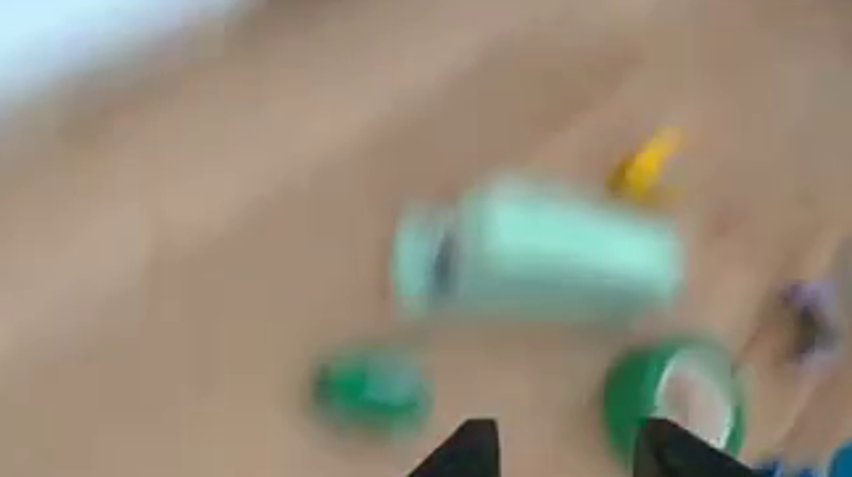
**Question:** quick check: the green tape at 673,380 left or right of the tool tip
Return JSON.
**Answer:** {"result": "right"}

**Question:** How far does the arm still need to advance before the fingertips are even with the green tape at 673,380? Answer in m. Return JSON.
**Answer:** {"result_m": 0.227}

